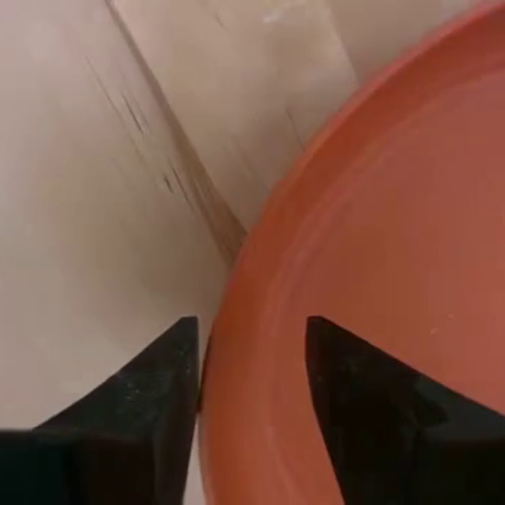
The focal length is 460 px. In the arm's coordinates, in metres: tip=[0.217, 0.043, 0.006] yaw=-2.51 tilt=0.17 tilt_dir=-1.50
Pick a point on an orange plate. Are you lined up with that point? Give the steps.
Orange plate: at (459, 232)
Spot straight below the gripper: (253, 320)
Error right in the picture ~ 0.058 m
Error up in the picture ~ 0.022 m
Picture right, in the arm's axes = (cos(yaw), sin(yaw)) = (cos(-2.51), sin(-2.51)) = (-0.807, -0.590)
Picture up, in the arm's axes = (-sin(yaw), cos(yaw)) = (0.590, -0.807)
Move = error right * picture right + error up * picture up = 0.058 * (-0.807, -0.590) + 0.022 * (0.590, -0.807) = (-0.034, -0.052) m
New position = tip + move = (0.217, 0.043) + (-0.034, -0.052) = (0.183, -0.009) m
Distance to move = sqrt((-0.034)**2 + (-0.052)**2) = 0.062 m
Lined up (within 0.02 m)? 0.062 >= 0.02, so no
